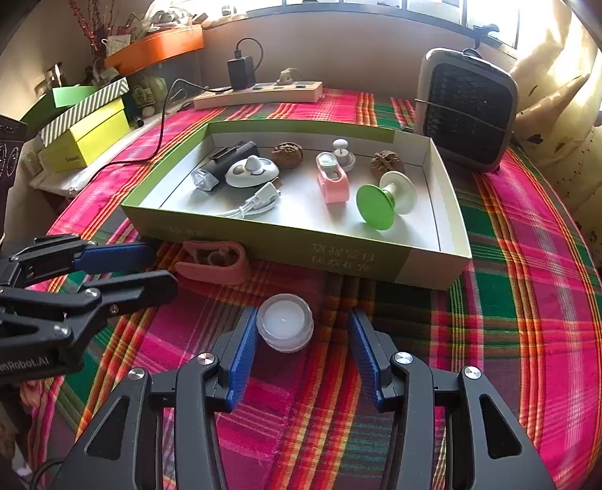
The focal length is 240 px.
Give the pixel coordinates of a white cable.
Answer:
(256, 203)

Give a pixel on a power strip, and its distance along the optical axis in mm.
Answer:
(260, 97), 376 mm

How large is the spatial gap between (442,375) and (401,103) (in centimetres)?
47.5

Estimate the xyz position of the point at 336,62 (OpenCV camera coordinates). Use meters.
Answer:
(0.083, -0.423, 0.437)

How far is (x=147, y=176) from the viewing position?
6.69 inches

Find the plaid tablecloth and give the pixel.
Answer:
[538, 302]

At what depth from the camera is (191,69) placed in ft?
1.565

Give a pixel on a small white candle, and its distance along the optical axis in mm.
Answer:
(284, 321), 111 mm

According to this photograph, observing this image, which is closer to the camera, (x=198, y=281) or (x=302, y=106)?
(x=198, y=281)

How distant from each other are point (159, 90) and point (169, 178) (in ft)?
1.463

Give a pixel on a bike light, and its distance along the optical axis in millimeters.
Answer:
[221,165], 197 millimeters

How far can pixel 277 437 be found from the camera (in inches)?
3.44

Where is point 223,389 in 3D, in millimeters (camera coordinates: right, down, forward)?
(-25, 47, 65)

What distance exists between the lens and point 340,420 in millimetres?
92

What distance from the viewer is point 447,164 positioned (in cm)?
22.9

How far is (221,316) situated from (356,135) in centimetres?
19.7

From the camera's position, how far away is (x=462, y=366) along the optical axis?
101 mm

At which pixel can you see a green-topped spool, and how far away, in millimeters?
[378,207], 151 millimeters

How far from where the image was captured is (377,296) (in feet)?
0.441

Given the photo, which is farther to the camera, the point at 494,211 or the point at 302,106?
the point at 302,106

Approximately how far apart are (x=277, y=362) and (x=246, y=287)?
5.0 centimetres

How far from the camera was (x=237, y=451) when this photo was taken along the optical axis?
0.268 ft

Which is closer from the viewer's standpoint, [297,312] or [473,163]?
[297,312]
